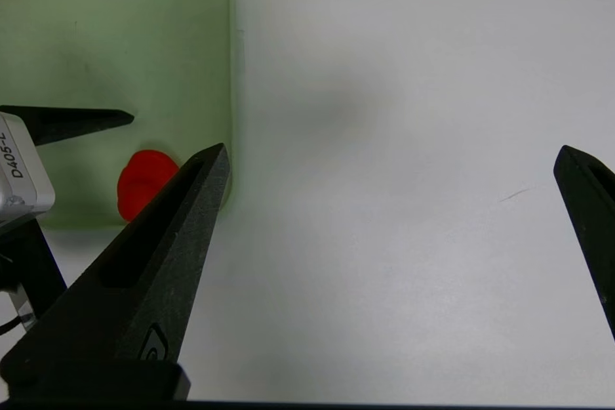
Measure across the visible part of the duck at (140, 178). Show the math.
True span ≈ 4.4 cm
Edges: (117, 205), (164, 153)
Apparent span = √((164 − 117)² + (205 − 153)²) = 70 px
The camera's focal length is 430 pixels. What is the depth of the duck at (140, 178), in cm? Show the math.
Distance from the camera = focal length × true span ÷ apparent span = 430 × 4.4 ÷ 70 = 27.0 cm
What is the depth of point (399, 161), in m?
0.307
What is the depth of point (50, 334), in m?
0.064
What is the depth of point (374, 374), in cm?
30.9
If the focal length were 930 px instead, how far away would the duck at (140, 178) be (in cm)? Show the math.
Distance from the camera = focal length × true span ÷ apparent span = 930 × 4.4 ÷ 70 = 58.5 cm
